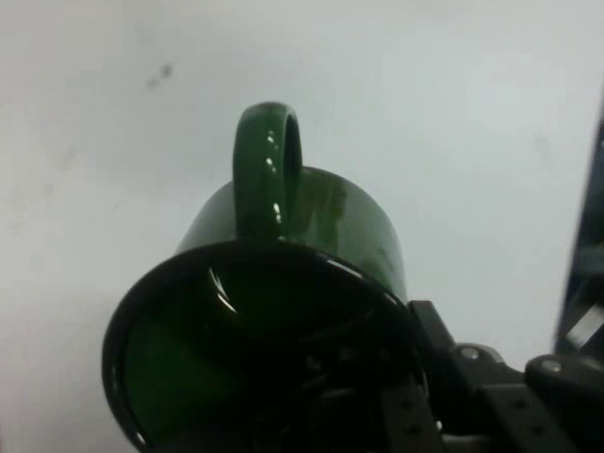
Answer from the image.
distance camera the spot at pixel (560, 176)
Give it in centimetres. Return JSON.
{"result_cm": 40.4}
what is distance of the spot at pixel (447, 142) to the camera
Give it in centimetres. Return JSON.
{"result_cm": 40.2}
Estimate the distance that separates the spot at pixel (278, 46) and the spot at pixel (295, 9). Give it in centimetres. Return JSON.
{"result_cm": 2.6}
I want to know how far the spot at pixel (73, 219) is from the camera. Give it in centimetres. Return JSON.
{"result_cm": 37.8}
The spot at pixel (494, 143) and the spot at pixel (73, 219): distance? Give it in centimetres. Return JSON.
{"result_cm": 26.3}
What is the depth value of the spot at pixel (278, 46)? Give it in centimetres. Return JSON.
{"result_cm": 39.7}
